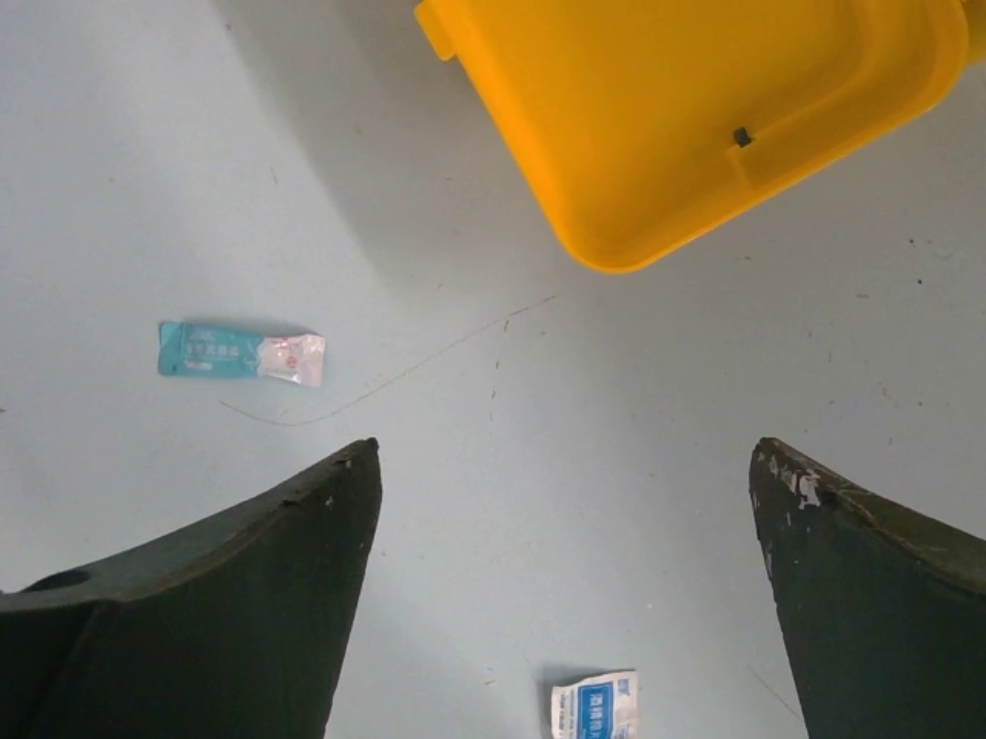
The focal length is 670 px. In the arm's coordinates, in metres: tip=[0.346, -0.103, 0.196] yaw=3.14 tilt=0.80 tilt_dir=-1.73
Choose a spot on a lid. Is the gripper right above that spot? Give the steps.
Lid: pixel (672, 103)
Where the gripper would land: (510, 377)
Error right in the picture ≈ 0.057 m
Error up in the picture ≈ 0.110 m
Picture right, in the arm's axes = (cos(yaw), sin(yaw)) = (cos(3.14), sin(3.14)) = (-1.000, 0.002)
Picture up, in the arm's axes = (-sin(yaw), cos(yaw)) = (-0.002, -1.000)
Move = error right · picture right + error up · picture up = 0.057 · (-1.000, 0.002) + 0.110 · (-0.002, -1.000) = (-0.057, -0.110) m
New position = tip + move = (0.346, -0.103) + (-0.057, -0.110) = (0.289, -0.213) m
Length of the move = √((-0.057)² + (-0.110)²) = 0.124 m
Lined up (within 0.02 m)? 0.124 ≥ 0.02, so no
